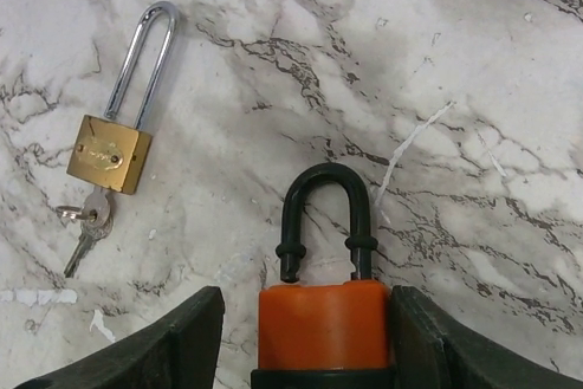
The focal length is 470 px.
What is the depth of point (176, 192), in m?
0.185
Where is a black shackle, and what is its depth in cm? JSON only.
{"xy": [328, 173], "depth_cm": 16.0}
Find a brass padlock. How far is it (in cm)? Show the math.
Location: (109, 153)
Opposite edges: (99, 186), (156, 3)
Apparent size = √((156 - 99)² + (186 - 3)²) = 192 px
Actual size ≈ 8.0 cm
Depth = focal length · actual size / apparent size = 470 · 8.0 / 192 = 19.6 cm
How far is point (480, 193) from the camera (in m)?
0.148
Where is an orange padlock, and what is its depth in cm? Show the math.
Location: (324, 374)
Opposite edges: (259, 298), (388, 292)
Apparent size = √((388 - 259)² + (298 - 292)²) = 129 px
Actual size ≈ 4.0 cm
Depth = focal length · actual size / apparent size = 470 · 4.0 / 129 = 14.6 cm
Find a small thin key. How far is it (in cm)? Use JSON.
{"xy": [94, 232], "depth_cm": 19.5}
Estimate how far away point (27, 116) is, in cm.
21.5
